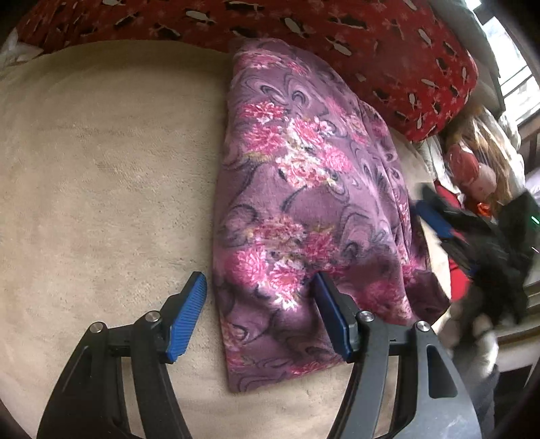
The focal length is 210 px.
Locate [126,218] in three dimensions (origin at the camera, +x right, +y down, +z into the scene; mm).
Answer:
(-84, -2, 105)

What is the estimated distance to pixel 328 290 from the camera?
0.311 ft

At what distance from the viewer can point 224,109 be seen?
0.16 meters

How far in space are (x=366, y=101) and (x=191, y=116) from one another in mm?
336

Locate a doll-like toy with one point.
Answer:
[473, 168]

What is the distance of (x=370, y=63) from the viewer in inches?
9.11

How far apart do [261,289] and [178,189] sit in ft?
0.27

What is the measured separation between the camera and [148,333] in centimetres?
6.0

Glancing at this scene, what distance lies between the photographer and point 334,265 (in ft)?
0.39

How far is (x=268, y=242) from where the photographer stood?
105mm

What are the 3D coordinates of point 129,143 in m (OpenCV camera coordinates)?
(-0.098, -0.057, 0.118)

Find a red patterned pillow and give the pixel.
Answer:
(371, 44)

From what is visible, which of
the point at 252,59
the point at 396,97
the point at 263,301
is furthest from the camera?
the point at 396,97

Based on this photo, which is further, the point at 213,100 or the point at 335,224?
the point at 213,100

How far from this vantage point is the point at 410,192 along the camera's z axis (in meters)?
0.25

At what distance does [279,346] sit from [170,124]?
0.17 meters

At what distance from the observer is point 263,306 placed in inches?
3.78

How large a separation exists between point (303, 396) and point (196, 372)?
0.281 feet

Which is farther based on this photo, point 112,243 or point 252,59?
point 252,59
